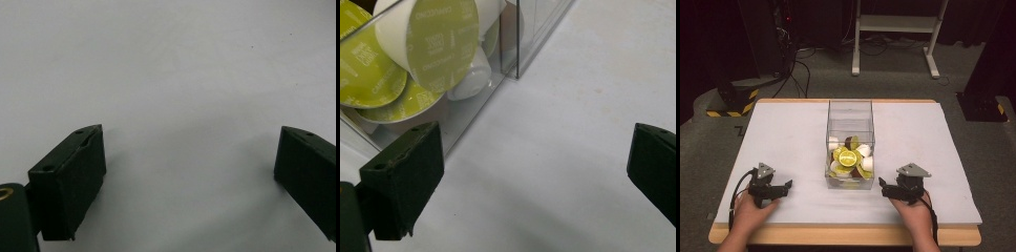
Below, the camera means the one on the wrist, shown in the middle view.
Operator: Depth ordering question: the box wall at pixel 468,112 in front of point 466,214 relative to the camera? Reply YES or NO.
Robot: NO
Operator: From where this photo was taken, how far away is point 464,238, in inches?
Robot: 5.0 inches
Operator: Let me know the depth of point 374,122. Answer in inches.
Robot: 4.6 inches
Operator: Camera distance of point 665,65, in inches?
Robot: 8.1 inches
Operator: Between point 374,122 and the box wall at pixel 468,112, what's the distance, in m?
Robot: 0.066 meters
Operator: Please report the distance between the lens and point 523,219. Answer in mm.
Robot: 133 millimeters
